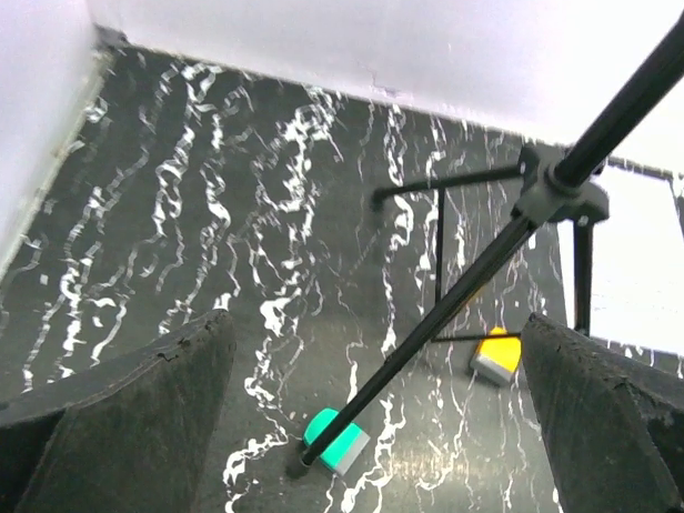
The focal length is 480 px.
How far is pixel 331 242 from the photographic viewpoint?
562mm

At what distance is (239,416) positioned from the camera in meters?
0.453

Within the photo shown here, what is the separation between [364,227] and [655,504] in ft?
1.687

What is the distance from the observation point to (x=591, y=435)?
0.312 feet

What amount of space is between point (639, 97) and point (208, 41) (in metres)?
0.588

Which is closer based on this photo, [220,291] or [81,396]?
[81,396]

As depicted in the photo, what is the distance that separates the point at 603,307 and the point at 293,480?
1.397ft

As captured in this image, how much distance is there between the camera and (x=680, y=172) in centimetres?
73.7

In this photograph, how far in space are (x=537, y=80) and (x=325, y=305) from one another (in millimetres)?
441

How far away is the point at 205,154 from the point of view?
1.946 ft

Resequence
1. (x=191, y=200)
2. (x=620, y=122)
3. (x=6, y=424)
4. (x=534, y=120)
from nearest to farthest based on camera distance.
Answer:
1. (x=6, y=424)
2. (x=620, y=122)
3. (x=191, y=200)
4. (x=534, y=120)

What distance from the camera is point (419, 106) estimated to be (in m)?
0.701

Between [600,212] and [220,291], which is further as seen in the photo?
[220,291]

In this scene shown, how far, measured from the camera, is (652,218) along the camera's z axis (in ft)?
2.214

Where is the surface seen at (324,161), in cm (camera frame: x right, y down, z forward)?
(-2.0, -12.1, 62.0)

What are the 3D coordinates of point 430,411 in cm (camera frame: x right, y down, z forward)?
(9.1, 15.8, 48.2)

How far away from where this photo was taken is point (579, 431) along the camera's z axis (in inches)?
3.97

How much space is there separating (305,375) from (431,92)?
44.9cm

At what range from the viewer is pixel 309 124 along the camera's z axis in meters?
0.646

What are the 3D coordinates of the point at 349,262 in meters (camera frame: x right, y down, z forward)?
(0.010, 0.007, 0.553)

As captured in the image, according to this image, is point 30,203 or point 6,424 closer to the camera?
point 6,424

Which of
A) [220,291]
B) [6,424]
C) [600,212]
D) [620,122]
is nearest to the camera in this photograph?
[6,424]

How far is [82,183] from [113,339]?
0.615 feet
